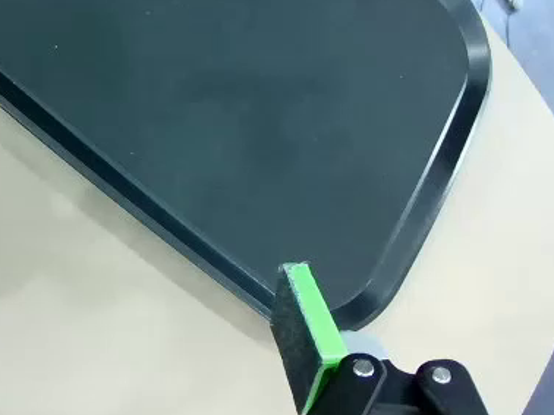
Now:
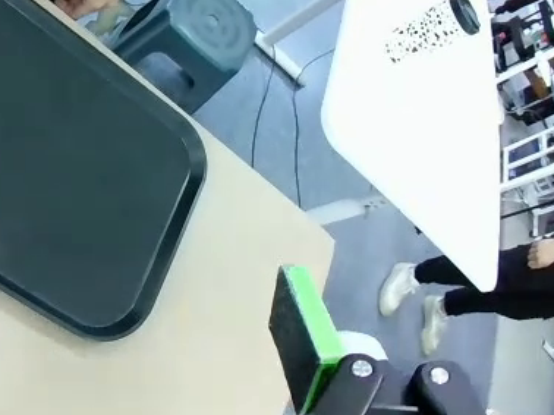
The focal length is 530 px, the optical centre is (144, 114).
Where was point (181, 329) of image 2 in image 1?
[424, 321]
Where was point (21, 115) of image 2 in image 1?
out of view
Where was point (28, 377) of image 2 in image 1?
[183, 387]
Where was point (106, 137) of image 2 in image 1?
[355, 1]
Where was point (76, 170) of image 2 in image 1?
[310, 48]
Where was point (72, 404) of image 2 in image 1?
out of view
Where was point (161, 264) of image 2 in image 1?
[421, 218]
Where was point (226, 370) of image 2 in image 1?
hidden
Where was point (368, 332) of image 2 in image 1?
hidden
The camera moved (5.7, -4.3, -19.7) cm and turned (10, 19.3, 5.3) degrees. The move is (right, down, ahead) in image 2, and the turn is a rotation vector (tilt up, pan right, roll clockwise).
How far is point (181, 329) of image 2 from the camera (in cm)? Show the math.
Same point in image 1: (424, 321)
Lens distortion: too large to triangulate
Depth by eye ≈ 51.1 cm
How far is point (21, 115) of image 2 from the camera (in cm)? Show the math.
Same point in image 1: out of view, so can't triangulate
Depth by eye ≈ 50.4 cm
